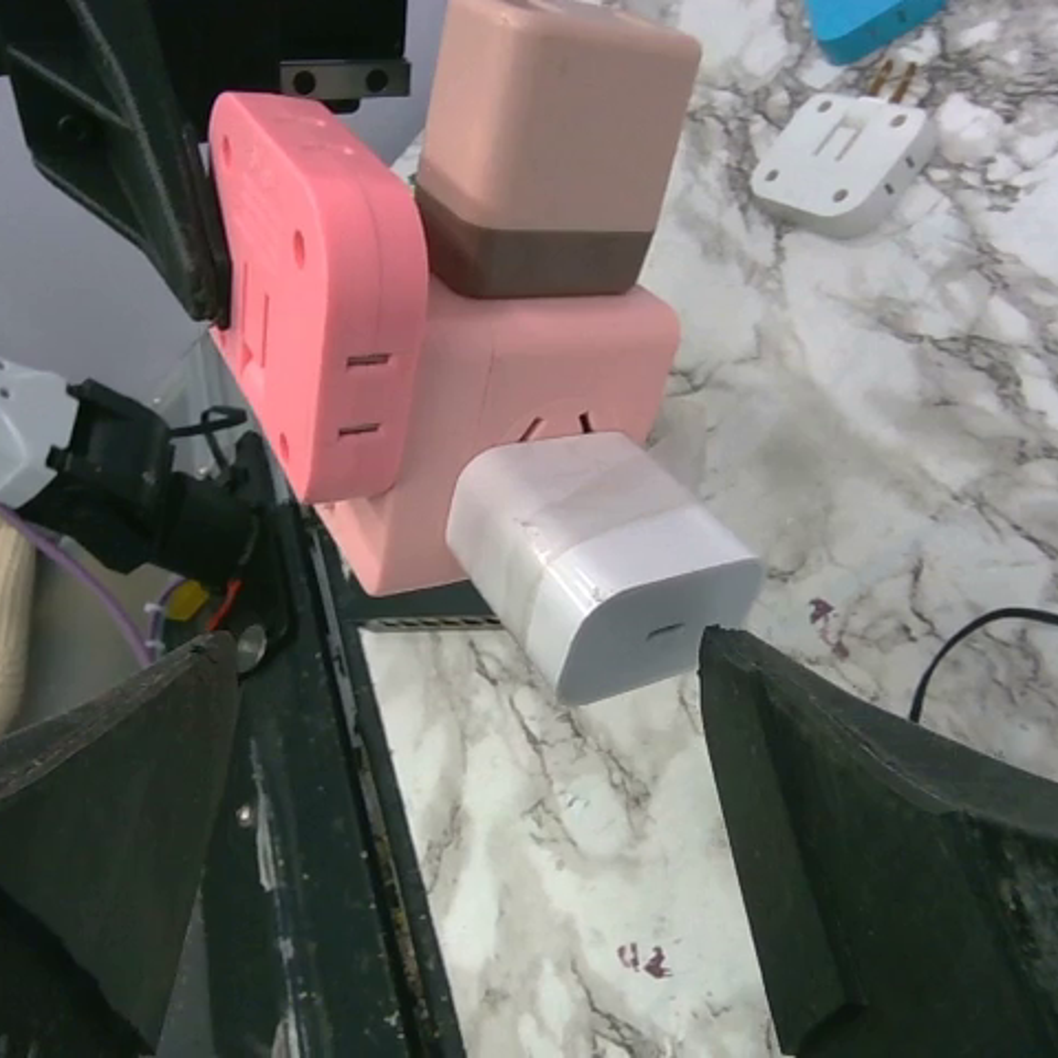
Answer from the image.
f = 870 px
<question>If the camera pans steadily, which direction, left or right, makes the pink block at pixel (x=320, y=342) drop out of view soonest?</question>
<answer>right</answer>
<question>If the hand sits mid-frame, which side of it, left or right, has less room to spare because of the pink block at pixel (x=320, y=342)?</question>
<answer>left</answer>
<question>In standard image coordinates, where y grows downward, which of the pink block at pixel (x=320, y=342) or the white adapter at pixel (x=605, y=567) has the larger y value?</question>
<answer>the white adapter</answer>
